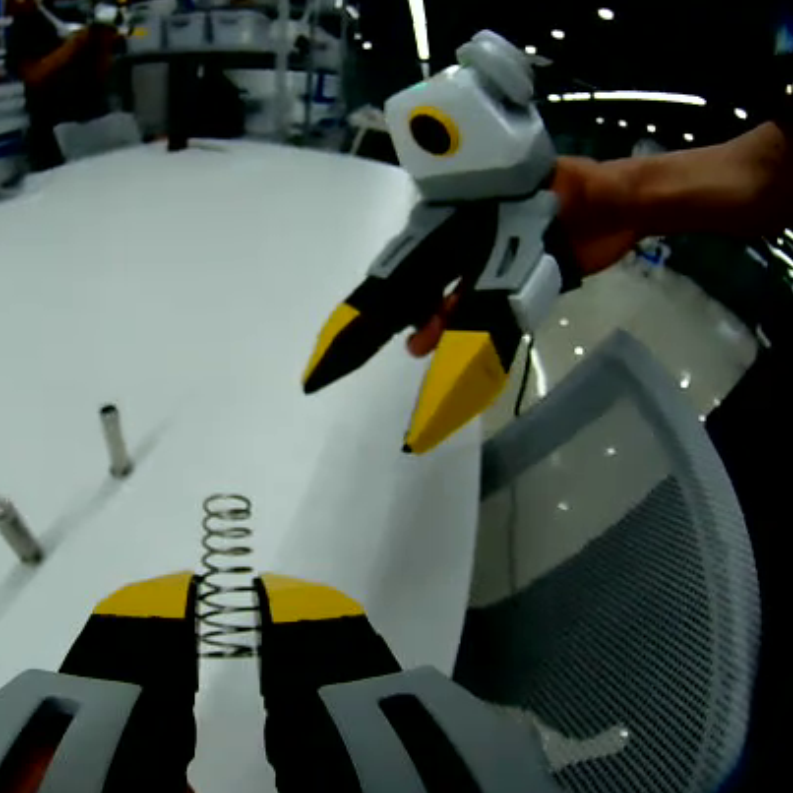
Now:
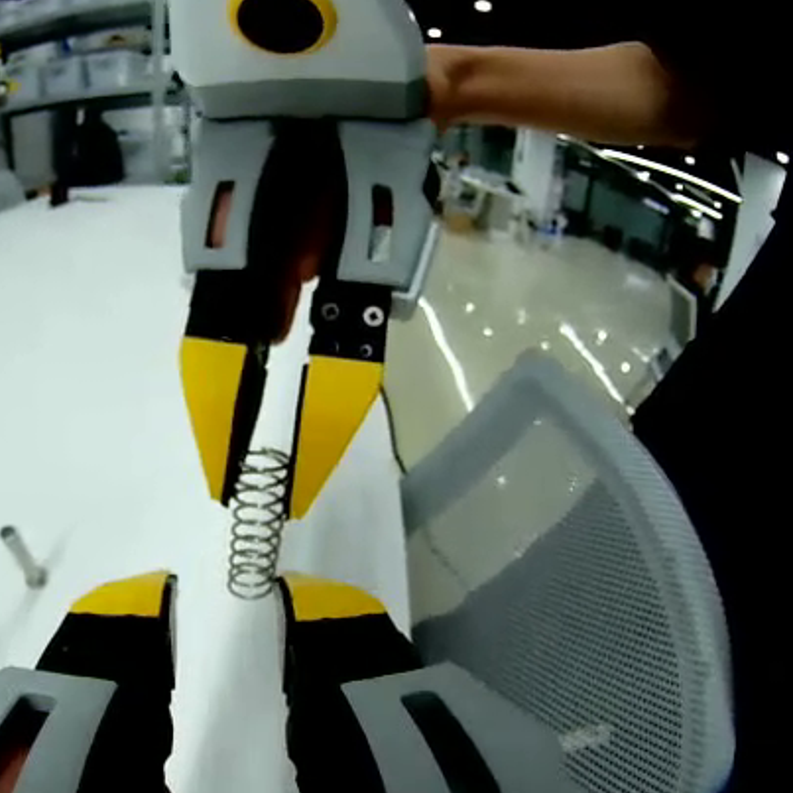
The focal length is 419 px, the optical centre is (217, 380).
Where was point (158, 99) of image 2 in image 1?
[281, 62]
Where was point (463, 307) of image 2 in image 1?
[560, 321]
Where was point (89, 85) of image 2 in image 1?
[212, 40]
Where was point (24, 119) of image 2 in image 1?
[145, 67]
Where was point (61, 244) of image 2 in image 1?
[180, 185]
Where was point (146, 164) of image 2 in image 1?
[266, 123]
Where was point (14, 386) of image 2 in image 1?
[126, 298]
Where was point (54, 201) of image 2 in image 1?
[171, 147]
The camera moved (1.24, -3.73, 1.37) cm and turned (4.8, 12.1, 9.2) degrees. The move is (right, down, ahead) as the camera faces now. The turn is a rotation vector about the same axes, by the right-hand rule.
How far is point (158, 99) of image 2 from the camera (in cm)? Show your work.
Same point in image 1: (281, 62)
Lens distortion: too large to triangulate
Depth by eye ≈ 176.8 cm
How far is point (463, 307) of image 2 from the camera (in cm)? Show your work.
Same point in image 1: (560, 321)
Lens distortion: too large to triangulate
Depth by eye ≈ 281.3 cm
